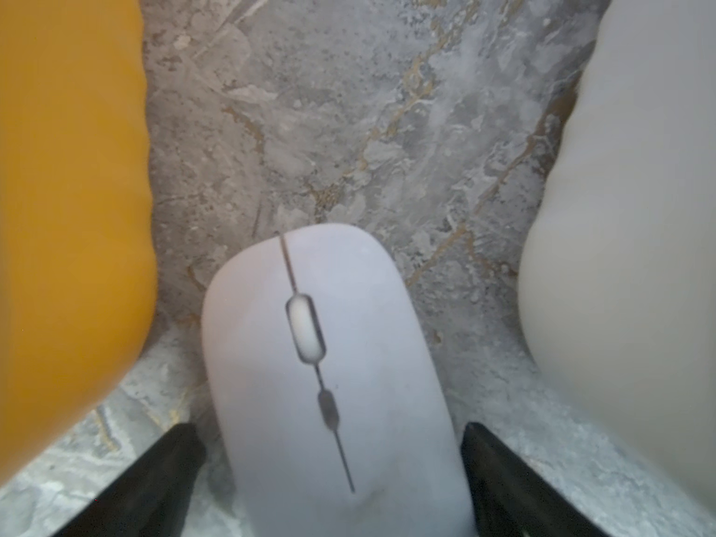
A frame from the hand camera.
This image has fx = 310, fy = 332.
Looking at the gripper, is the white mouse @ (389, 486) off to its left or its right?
Right.
